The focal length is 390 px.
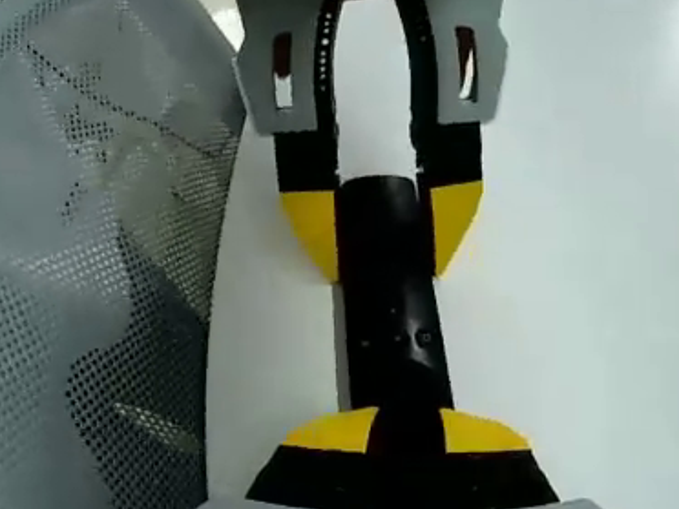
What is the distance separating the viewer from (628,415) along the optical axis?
4.83 inches

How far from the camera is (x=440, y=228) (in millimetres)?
150

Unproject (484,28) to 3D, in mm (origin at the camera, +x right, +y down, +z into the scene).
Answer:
(47, -77, 108)

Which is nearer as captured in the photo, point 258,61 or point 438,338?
point 258,61

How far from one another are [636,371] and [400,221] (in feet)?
0.435

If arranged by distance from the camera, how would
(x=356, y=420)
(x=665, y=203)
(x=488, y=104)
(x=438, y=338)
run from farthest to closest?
(x=665, y=203)
(x=438, y=338)
(x=488, y=104)
(x=356, y=420)

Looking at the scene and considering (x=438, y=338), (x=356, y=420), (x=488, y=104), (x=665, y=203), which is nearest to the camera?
(x=356, y=420)

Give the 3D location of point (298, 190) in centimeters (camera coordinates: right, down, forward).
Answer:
(-1.6, -2.4, 14.3)

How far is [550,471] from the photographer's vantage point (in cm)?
11.9

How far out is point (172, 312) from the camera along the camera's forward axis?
0.180m

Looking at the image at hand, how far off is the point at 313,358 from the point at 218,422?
1.95 inches

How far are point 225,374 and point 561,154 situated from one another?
22.3cm

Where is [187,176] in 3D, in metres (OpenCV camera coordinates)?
(-0.092, -0.044, 0.214)

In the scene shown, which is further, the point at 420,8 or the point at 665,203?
the point at 665,203

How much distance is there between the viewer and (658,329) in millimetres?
140

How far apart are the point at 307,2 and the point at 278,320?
0.126 m

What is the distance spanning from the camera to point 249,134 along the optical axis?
235mm

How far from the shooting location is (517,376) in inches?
5.59

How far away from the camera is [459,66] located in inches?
4.61

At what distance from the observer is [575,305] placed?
0.505 ft

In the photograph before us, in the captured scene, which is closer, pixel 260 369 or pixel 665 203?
pixel 260 369

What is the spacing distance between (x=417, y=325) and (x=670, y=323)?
135mm

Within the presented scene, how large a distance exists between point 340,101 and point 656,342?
0.238 meters
